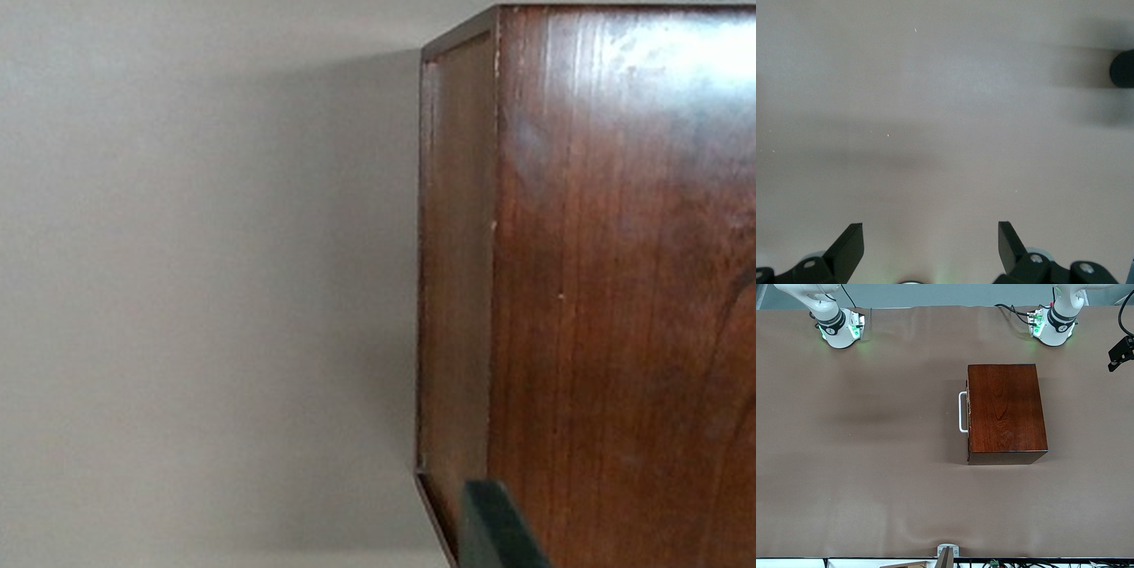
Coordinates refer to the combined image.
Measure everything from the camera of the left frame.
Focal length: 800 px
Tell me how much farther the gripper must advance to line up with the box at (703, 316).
Approx. 0.257 meters.
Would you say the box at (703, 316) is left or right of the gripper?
Right.
